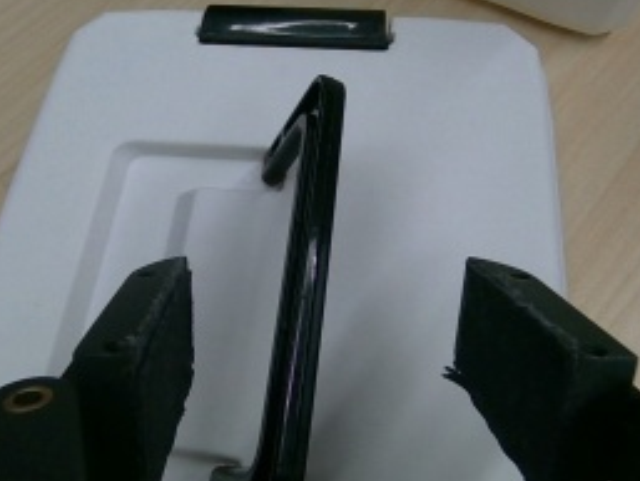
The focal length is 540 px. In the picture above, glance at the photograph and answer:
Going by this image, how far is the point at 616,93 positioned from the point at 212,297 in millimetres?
173

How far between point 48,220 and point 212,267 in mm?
57

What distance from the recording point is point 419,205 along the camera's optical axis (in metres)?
0.169

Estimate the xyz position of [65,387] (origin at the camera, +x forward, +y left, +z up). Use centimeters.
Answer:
(6.6, 3.2, -1.9)

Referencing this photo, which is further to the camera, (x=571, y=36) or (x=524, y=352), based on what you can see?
(x=571, y=36)

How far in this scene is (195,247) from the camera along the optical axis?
16.4cm

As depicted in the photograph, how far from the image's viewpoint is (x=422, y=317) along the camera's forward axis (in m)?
0.155

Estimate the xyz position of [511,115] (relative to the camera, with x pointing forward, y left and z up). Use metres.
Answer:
(0.181, -0.061, 0.040)

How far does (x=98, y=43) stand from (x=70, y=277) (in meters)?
0.093

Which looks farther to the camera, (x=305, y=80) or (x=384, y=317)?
(x=305, y=80)

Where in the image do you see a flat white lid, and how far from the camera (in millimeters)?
(449, 150), 176 millimeters

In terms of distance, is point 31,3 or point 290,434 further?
point 31,3

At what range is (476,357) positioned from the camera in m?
0.096

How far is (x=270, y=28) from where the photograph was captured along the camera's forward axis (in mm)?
194

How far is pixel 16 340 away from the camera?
0.152m

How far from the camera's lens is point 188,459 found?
0.139 metres

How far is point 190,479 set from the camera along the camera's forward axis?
5.41 inches

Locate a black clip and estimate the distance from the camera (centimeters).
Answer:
(295, 26), 19.3 centimeters

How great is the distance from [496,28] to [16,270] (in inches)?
7.06
